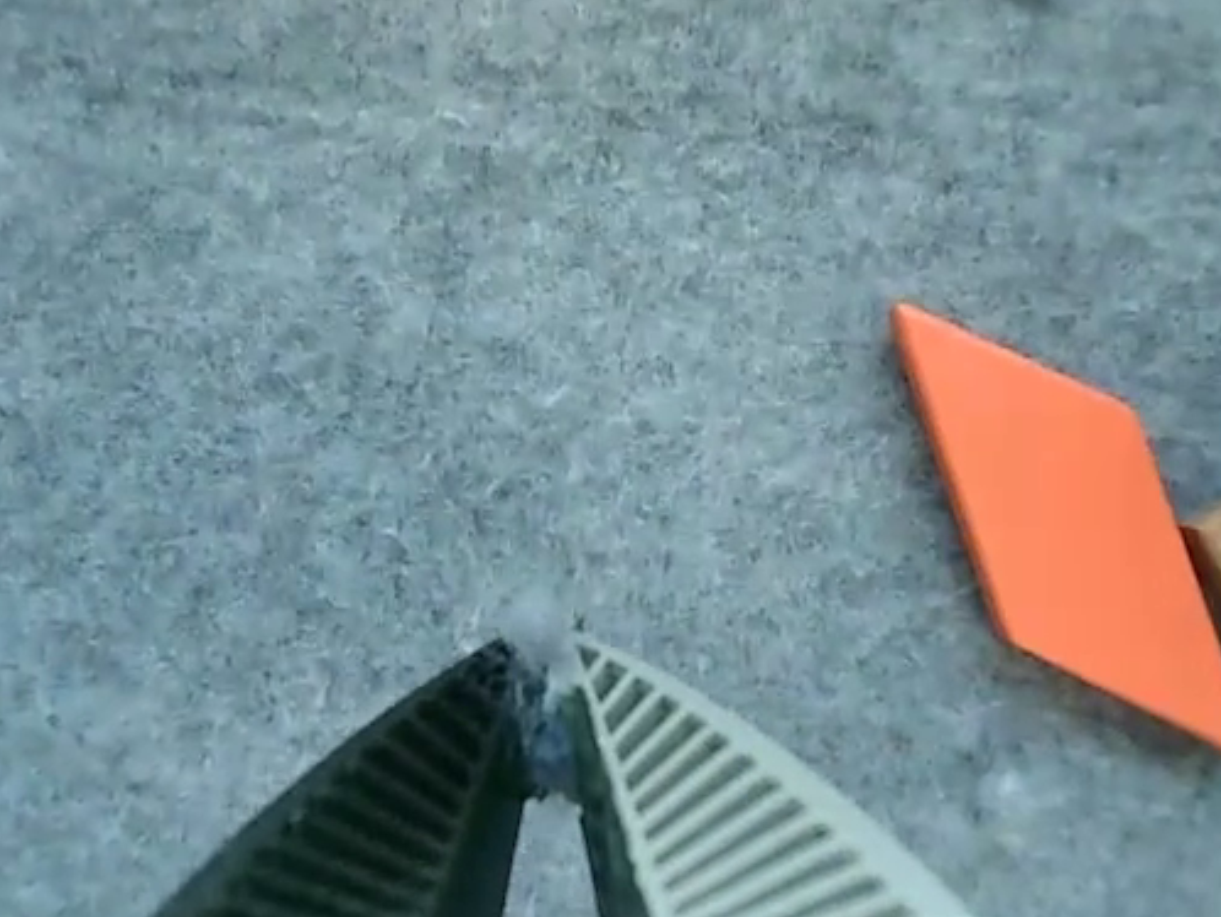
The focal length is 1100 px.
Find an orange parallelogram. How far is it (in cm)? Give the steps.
Location: (1092, 589)
Edges: (976, 566), (1166, 499)
Size in the image = sqrt((1166 - 976)^2 + (566 - 499)^2) = 201 px
Physical size ≈ 2.6 cm
Depth = focal length * physical size / size in the image = 1100 * 2.6 / 201 = 14.2 cm
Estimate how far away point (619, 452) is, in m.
0.167
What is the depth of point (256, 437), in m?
0.176
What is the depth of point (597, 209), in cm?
16.9
